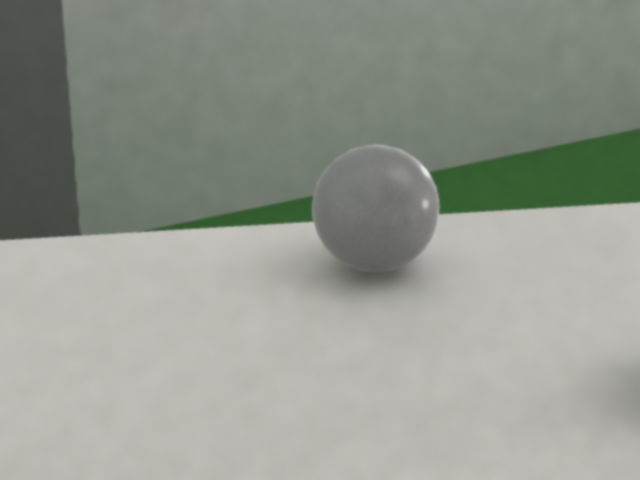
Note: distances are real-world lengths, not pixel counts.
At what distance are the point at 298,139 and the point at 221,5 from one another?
0.58m

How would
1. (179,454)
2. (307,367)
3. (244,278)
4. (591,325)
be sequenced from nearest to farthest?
1. (179,454)
2. (307,367)
3. (591,325)
4. (244,278)

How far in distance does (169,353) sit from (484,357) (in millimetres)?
93

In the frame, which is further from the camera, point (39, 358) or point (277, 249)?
point (277, 249)

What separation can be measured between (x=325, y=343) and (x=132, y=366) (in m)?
0.06

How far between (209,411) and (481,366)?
8.1cm

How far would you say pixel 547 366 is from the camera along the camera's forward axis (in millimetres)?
362

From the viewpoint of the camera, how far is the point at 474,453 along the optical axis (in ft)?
1.05

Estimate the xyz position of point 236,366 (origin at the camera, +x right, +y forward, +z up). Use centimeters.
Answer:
(-2.4, 36.2, -3.7)

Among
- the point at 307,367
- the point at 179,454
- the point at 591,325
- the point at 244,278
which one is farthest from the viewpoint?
the point at 244,278

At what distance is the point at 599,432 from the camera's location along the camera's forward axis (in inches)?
12.99

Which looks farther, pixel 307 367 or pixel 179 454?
pixel 307 367

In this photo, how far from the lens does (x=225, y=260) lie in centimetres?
43.0

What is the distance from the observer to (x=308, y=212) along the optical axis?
170.05 inches

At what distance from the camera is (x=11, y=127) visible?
321.8 cm

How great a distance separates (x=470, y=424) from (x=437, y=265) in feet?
0.34

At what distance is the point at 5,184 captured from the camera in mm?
3277

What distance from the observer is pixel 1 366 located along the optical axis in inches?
14.22

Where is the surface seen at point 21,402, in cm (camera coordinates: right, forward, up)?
(-8.3, 34.3, -4.5)

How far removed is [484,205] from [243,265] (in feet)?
13.15

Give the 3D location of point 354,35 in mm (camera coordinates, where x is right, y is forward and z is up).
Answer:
(120, 4314, 711)

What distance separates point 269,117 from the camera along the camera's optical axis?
4.26 metres

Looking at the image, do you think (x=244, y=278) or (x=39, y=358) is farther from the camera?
(x=244, y=278)
